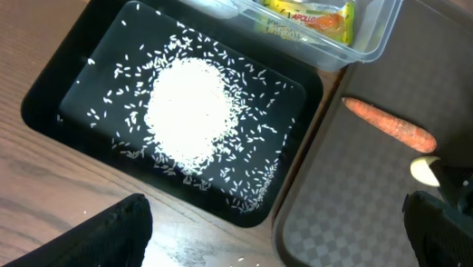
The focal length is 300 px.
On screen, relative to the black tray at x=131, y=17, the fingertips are lower.
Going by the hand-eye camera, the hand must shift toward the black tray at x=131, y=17 up.
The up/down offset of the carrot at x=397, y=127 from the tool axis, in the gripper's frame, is 121 mm down.
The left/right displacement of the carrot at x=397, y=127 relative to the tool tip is 156 mm to the right.
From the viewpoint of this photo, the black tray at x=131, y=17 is 352 mm away.
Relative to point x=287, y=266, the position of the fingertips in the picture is higher.
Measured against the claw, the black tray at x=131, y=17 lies left.
